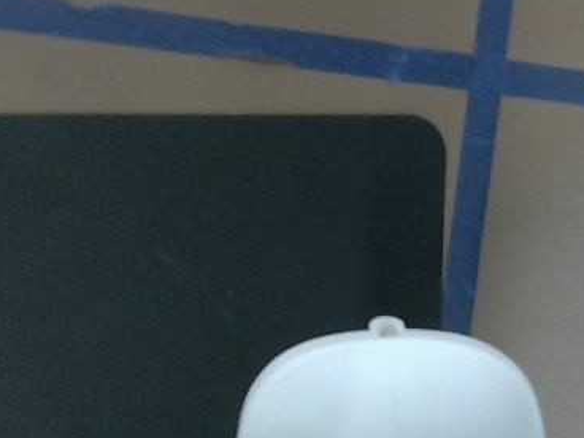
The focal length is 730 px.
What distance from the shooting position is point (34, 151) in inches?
7.87

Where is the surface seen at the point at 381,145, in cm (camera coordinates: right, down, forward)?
(2.5, -2.1, 20.7)

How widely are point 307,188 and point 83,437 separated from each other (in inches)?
3.74

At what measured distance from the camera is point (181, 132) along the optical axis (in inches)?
7.97

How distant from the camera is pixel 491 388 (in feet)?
0.408

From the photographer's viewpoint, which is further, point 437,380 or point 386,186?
point 386,186

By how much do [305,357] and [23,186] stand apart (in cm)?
10.9

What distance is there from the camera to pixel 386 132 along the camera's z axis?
0.207m

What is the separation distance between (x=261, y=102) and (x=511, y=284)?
0.298 ft

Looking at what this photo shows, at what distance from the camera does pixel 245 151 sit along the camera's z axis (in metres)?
0.204

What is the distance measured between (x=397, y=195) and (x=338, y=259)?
0.081ft

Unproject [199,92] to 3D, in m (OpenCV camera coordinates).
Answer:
(-0.025, -0.034, 0.202)

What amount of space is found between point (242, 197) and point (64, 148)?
49mm

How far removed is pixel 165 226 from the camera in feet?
0.671

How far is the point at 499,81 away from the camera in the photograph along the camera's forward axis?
0.209 metres

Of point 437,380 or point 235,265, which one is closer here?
point 437,380

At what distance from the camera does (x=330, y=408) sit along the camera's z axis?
12.5 cm

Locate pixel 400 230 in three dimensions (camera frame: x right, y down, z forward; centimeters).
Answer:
(3.1, 0.3, 21.0)

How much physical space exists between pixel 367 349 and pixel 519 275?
0.106 m

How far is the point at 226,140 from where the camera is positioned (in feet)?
0.668

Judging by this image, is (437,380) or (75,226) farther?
(75,226)
